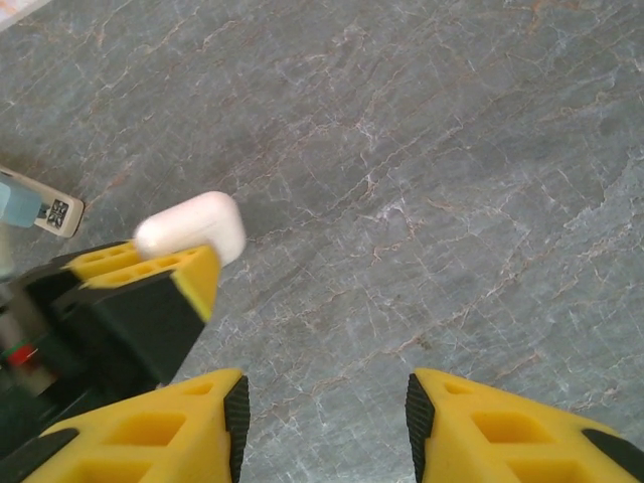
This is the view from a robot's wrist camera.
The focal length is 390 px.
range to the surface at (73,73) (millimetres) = 425
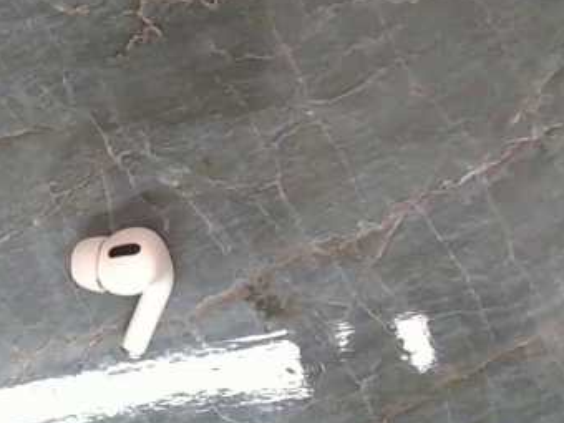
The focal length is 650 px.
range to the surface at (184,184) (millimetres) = 150
